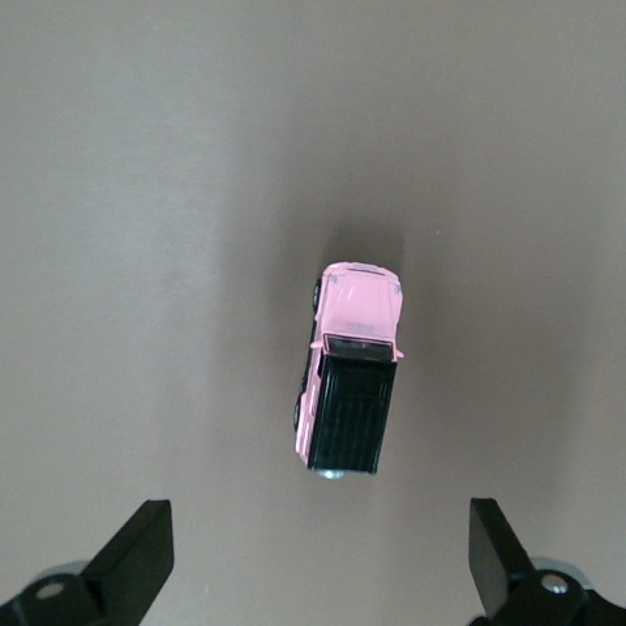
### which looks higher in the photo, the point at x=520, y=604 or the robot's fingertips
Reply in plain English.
In the photo, the robot's fingertips appear higher than the point at x=520, y=604.

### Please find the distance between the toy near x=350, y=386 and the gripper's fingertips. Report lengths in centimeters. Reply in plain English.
Measured at the fingertips, my distance to the toy near x=350, y=386 is 12.4 centimeters.

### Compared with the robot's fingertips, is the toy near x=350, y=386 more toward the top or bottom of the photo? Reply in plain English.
The toy near x=350, y=386 is closer to the top edge than the robot's fingertips.

